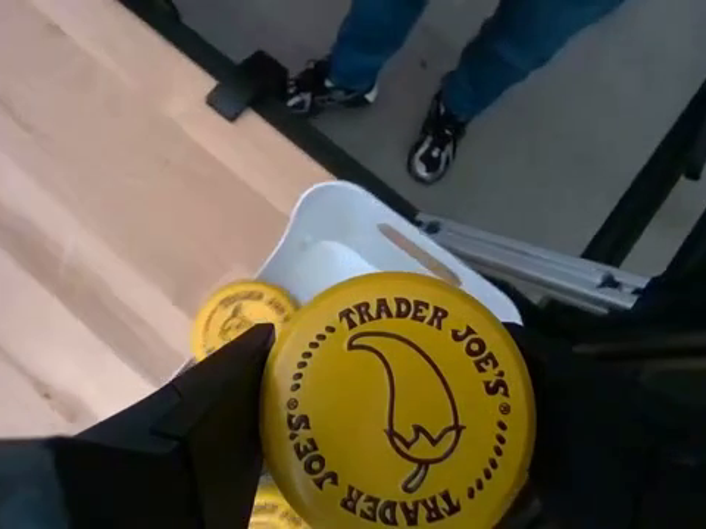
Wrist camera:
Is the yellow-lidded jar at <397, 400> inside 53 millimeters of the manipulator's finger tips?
Yes
